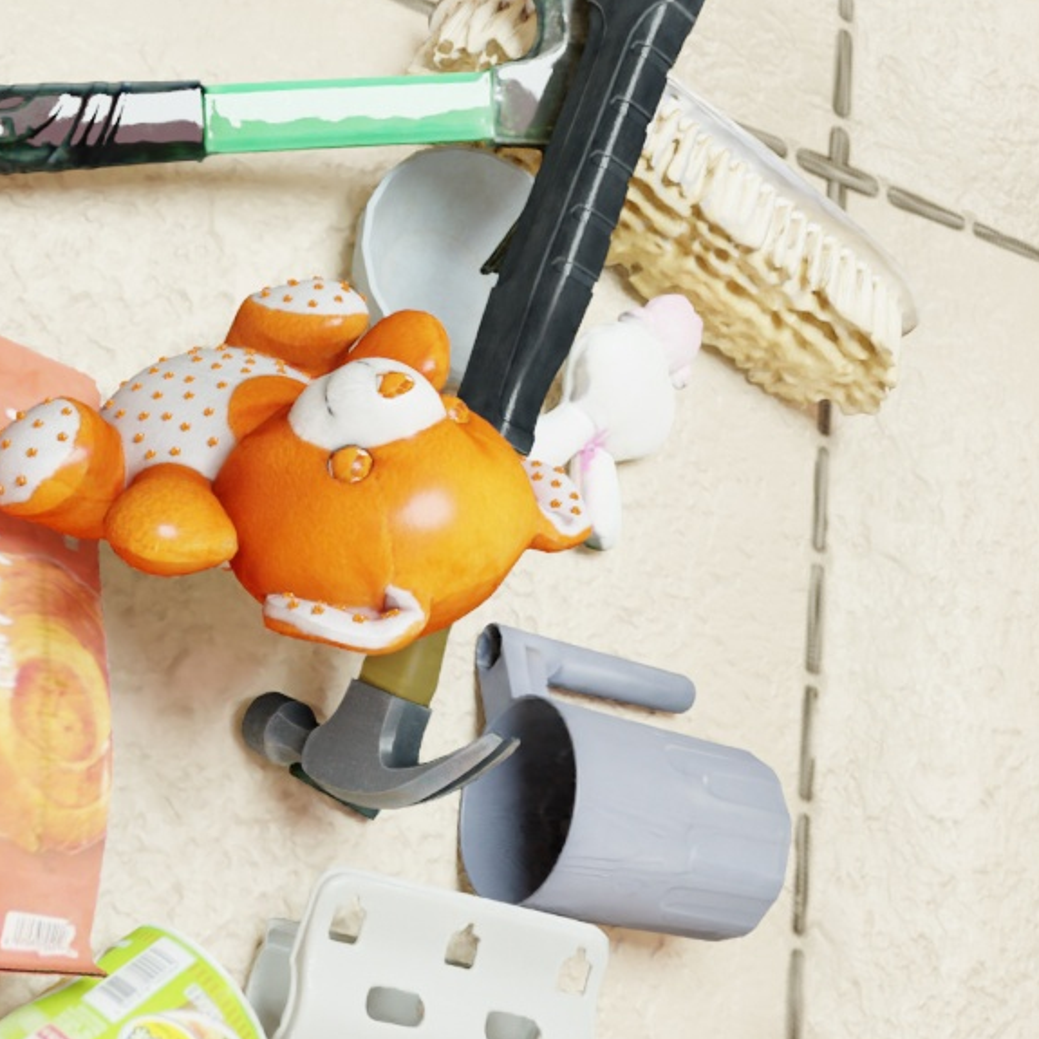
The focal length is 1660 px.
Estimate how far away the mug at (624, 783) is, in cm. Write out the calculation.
Opposite edges: (458, 814), (791, 814)
True span ~ 13.4 cm
Apparent span = 791 - 458 = 333 px
Distance from the camera = focal length * true span / apparent span = 1660 * 13.4 / 333 = 66.8 cm
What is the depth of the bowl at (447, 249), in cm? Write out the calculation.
Opposite edges: (526, 171), (451, 382)
True span ~ 9.6 cm
Apparent span = sqrt((526 - 451)**2 + (382 - 171)**2) = 224 px
Distance from the camera = focal length * true span / apparent span = 1660 * 9.6 / 224 = 71.1 cm
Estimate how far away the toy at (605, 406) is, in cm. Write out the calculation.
Opposite edges: (699, 315), (587, 545)
True span ~ 11.2 cm
Apparent span = sqrt((699 - 587)**2 + (545 - 315)**2) = 256 px
Distance from the camera = focal length * true span / apparent span = 1660 * 11.2 / 256 = 72.6 cm
